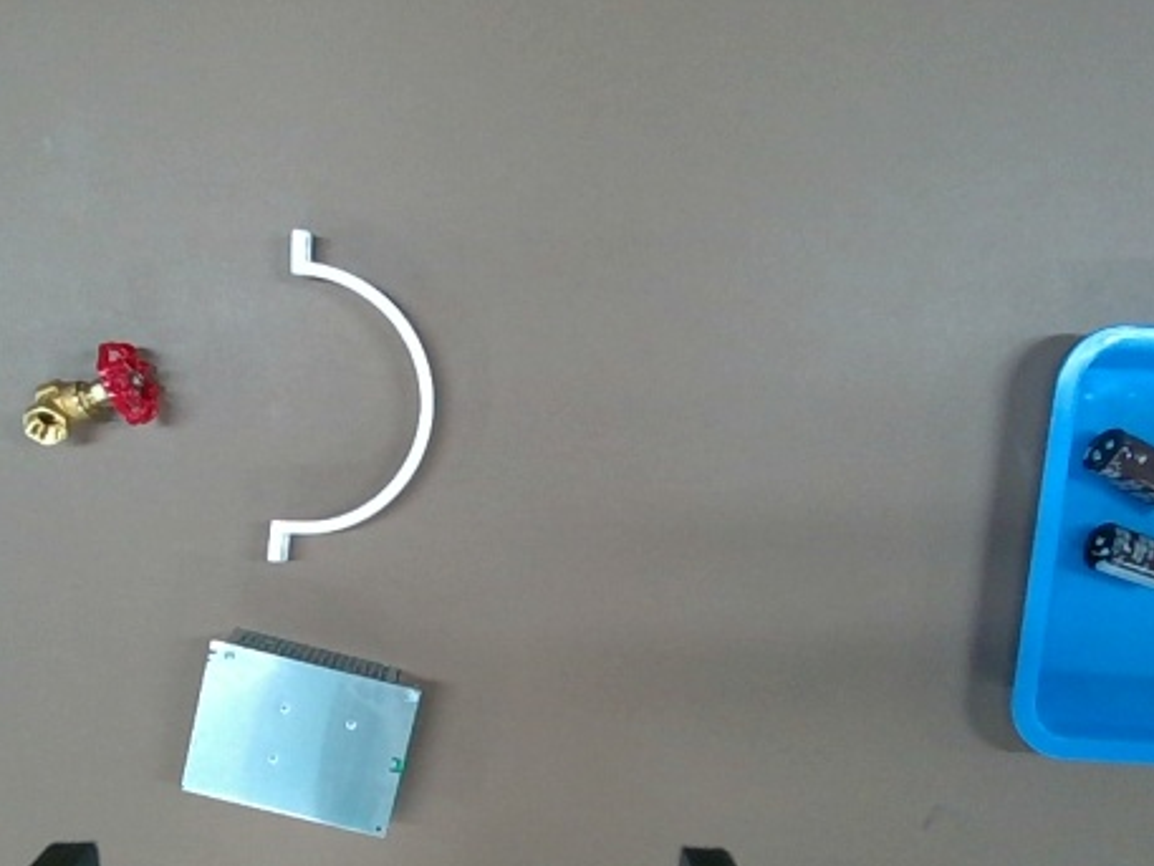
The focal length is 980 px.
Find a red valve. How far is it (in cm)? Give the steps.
Position in the image: (130, 382)
Edges: (117, 344), (143, 423)
Size in the image = √((143 - 117)² + (423 - 344)²) = 83 px
Real size ≈ 4.8 cm
Depth = focal length × real size / size in the image = 980 × 4.8 / 83 = 56.7 cm
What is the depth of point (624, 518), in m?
0.610
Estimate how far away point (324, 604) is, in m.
0.621
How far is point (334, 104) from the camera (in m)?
0.578
